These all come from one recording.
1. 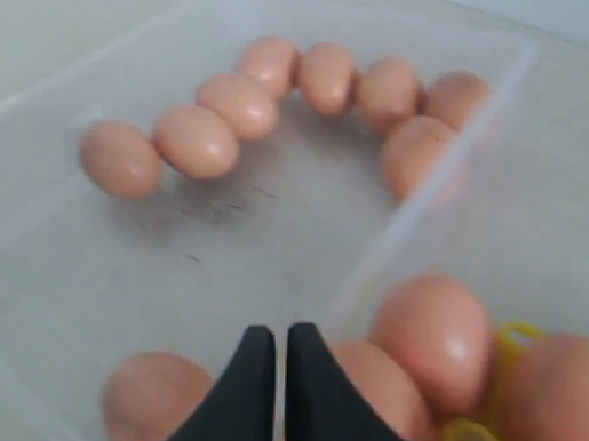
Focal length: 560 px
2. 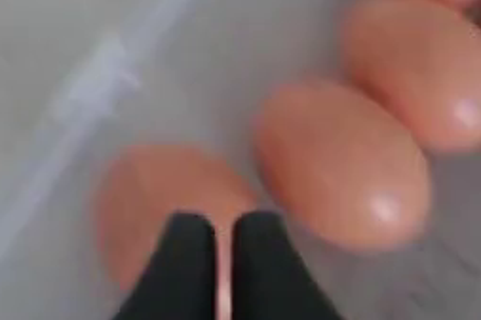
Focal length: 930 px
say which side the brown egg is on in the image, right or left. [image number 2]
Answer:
right
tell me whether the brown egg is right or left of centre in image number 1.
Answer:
left
